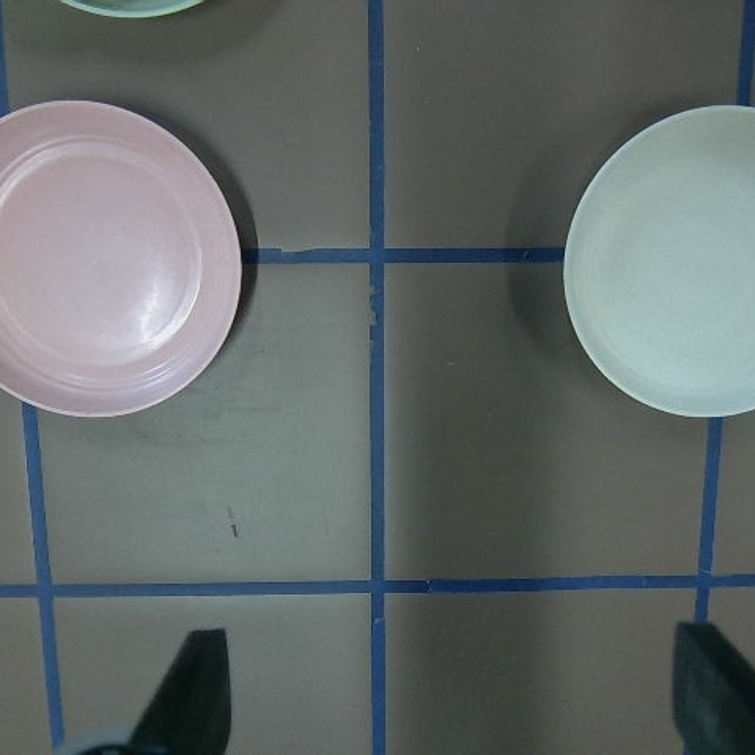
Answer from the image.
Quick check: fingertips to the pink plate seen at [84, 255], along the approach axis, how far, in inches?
About 13.4 inches along the axis.
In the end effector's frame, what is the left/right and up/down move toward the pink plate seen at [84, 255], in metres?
The gripper should go 0.219 metres to the left and 0.103 metres up.
